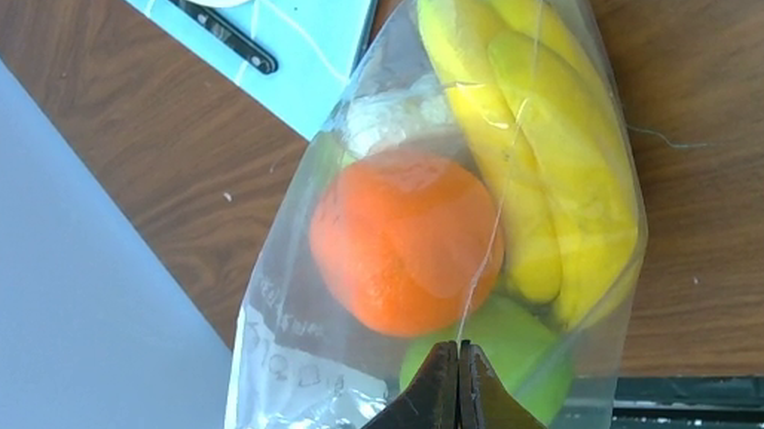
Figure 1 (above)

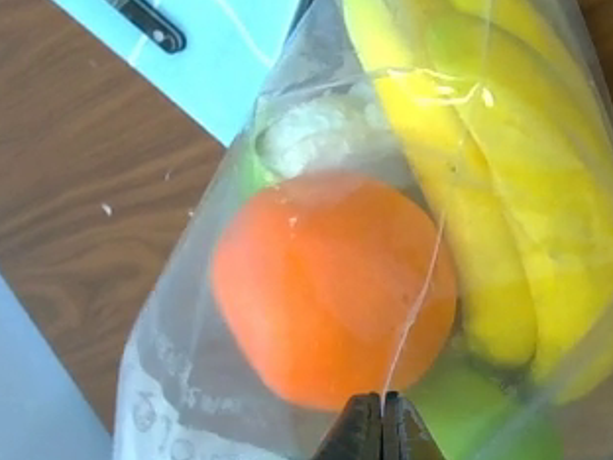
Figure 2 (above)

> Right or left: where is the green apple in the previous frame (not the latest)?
Right.
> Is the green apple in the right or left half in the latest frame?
Right.
